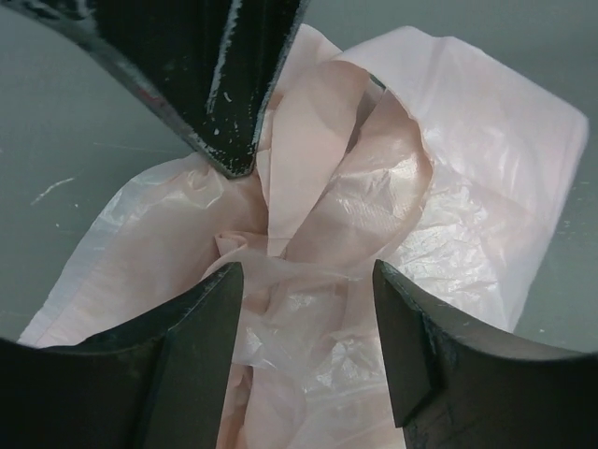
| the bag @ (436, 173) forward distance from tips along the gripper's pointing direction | 3.7 cm. |
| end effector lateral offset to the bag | 5.6 cm to the right. |
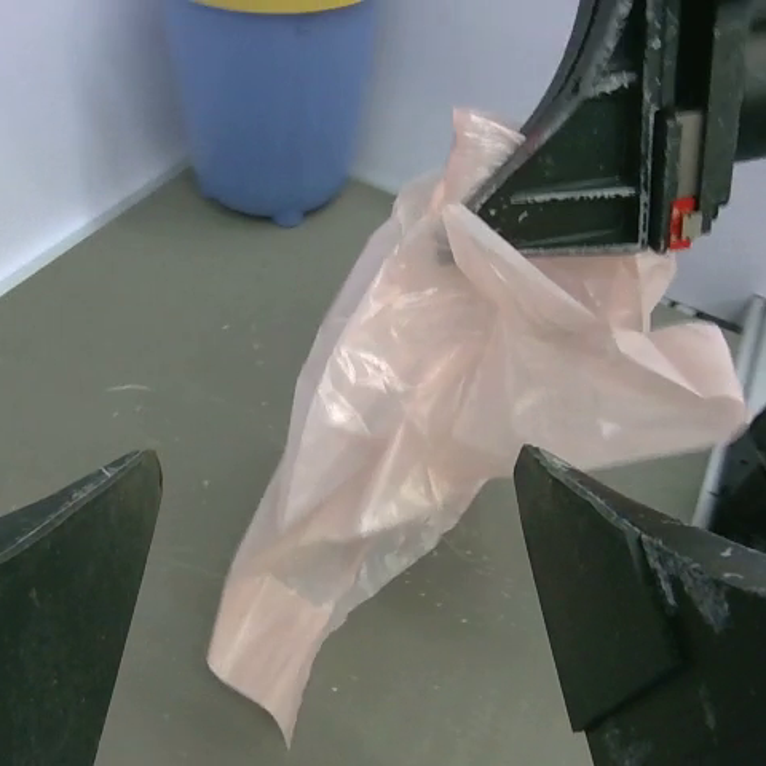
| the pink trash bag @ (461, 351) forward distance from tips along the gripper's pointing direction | 10.5 cm. |
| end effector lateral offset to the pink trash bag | 5.5 cm to the right. |
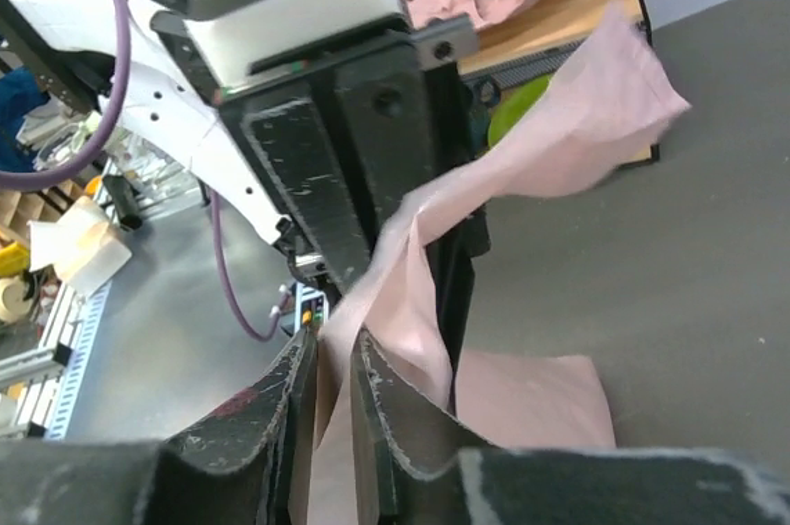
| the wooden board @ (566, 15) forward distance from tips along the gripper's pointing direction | 37.2 cm. |
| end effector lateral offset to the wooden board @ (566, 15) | 19.0 cm to the right. |
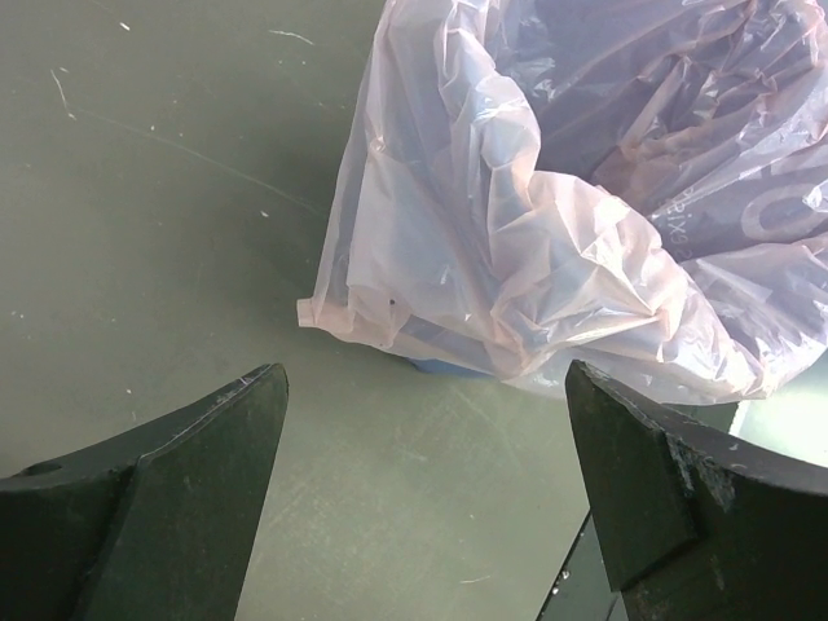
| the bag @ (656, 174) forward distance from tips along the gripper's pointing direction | 18.2 cm. |
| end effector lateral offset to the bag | 14.2 cm to the right. |
